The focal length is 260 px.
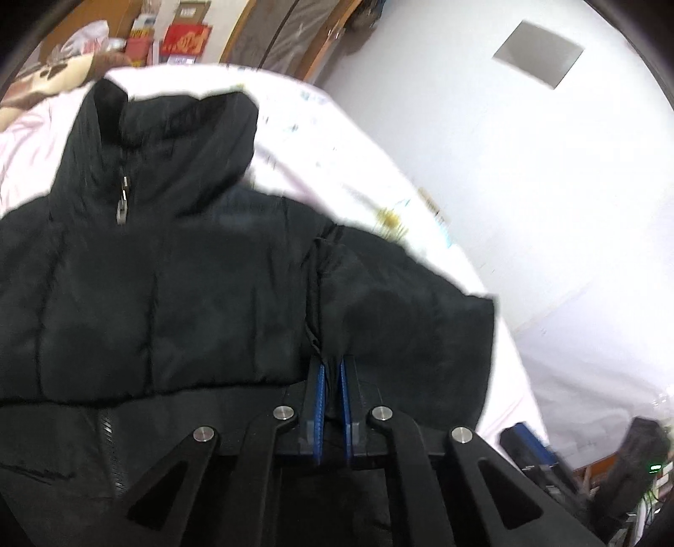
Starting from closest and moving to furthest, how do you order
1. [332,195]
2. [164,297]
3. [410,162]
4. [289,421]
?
[289,421]
[164,297]
[332,195]
[410,162]

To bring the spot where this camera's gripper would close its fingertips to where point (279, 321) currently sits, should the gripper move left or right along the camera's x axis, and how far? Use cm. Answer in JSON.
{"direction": "left", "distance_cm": 4.1}

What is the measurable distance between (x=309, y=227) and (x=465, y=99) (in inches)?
49.84

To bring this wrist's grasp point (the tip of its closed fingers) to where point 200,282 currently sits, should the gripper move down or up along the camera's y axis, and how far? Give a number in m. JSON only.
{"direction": "up", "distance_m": 0.043}

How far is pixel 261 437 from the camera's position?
0.208 feet

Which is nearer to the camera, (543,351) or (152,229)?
(152,229)

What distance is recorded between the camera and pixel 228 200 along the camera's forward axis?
0.780 ft

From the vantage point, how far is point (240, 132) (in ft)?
0.756

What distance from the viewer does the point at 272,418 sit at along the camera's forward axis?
7.2 cm

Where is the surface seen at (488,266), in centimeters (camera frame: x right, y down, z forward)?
(64.1, -11.8, 95.5)

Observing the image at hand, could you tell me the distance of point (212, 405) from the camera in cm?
14.4

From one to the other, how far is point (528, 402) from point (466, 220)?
928 millimetres

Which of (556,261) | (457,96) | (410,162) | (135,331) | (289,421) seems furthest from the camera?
(410,162)

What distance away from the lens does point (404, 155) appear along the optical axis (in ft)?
4.125

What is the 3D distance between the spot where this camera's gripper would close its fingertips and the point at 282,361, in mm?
62

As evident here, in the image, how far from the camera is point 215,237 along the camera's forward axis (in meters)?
0.194

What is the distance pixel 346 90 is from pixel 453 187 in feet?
4.413

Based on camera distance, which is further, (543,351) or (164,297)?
(543,351)

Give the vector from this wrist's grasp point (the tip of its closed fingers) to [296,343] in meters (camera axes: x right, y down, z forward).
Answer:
(-0.029, 0.002, 0.060)

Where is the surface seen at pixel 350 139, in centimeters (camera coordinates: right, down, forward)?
(3.0, -32.1, 46.9)

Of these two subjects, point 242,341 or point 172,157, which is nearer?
point 242,341

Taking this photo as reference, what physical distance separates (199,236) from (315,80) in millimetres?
2754

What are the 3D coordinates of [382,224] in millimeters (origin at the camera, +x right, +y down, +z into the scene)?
(61, -91, 327)

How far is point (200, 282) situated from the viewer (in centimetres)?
16.8

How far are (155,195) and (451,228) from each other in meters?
1.158

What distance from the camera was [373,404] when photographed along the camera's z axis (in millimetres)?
83

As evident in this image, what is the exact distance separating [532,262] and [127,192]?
114.3 centimetres
